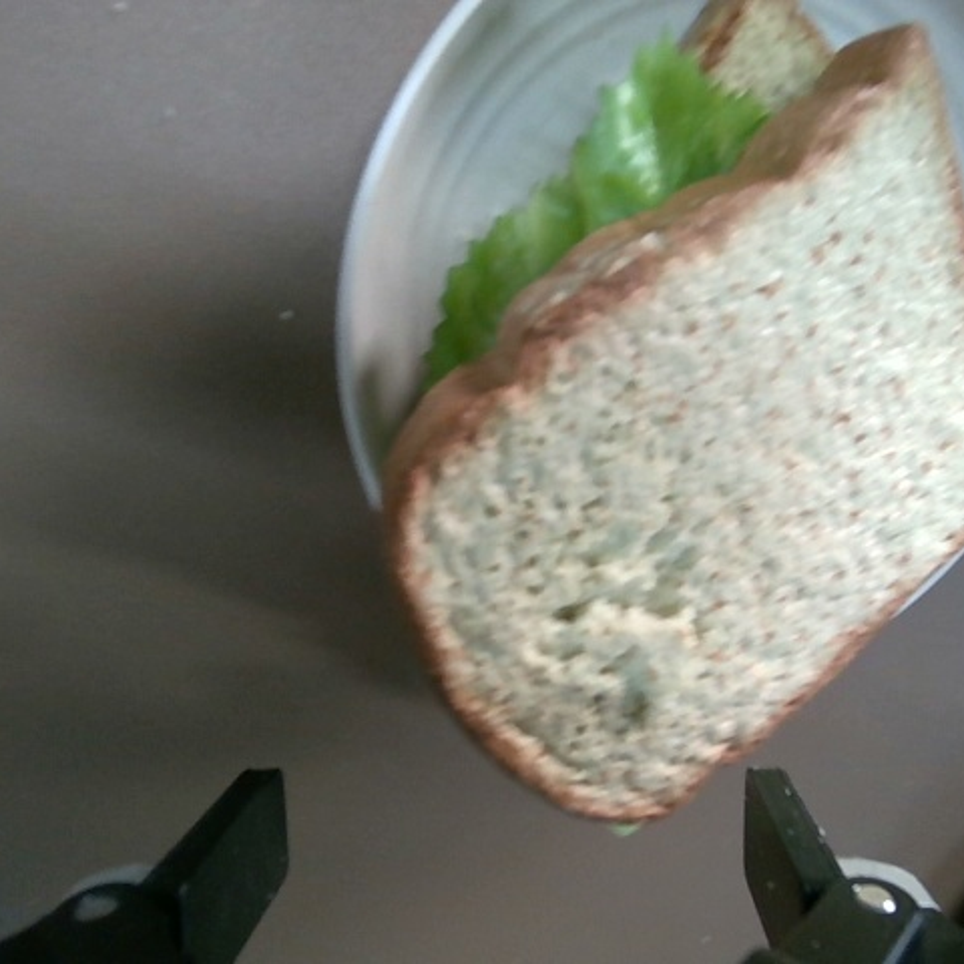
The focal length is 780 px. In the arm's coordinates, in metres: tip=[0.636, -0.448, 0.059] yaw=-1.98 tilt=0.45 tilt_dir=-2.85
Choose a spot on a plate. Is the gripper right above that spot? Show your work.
Plate: pixel (408, 262)
Spot straight below the gripper: (462, 623)
Gap right in the image ≈ -0.006 m
Gap up in the image ≈ 0.101 m
Image right, in the arm's axes = (cos(yaw), sin(yaw)) = (cos(-1.98), sin(-1.98)) = (-0.398, -0.917)
Image up, in the arm's axes = (-sin(yaw), cos(yaw)) = (0.917, -0.398)
Move = gap right × image right + gap up × image up = -0.006 × (-0.398, -0.917) + 0.101 × (0.917, -0.398) = (0.095, -0.035) m
New position = tip + move = (0.636, -0.448) + (0.095, -0.035) = (0.731, -0.483) m
Length of the move = √(0.095² + (-0.035)²) = 0.101 m
Lined up (within 0.02 m)? 0.101 ≥ 0.02, so no
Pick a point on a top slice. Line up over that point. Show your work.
Top slice: pixel (724, 462)
Spot straight below the gripper: (462, 623)
Gap right in the image ≈ 0.041 m
Gap up in the image ≈ 0.069 m
Image right, in the arm's axes = (cos(yaw), sin(yaw)) = (cos(-1.98), sin(-1.98)) = (-0.398, -0.917)
Image up, in the arm's axes = (-sin(yaw), cos(yaw)) = (0.917, -0.398)
Move = gap right × image right + gap up × image up = 0.041 × (-0.398, -0.917) + 0.069 × (0.917, -0.398) = (0.047, -0.065) m
New position = tip + move = (0.636, -0.448) + (0.047, -0.065) = (0.683, -0.513) m
Length of the move = √(0.047² + (-0.065)²) = 0.080 m
Lined up to begin with (within 0.02 m)? 0.080 ≥ 0.02, so no
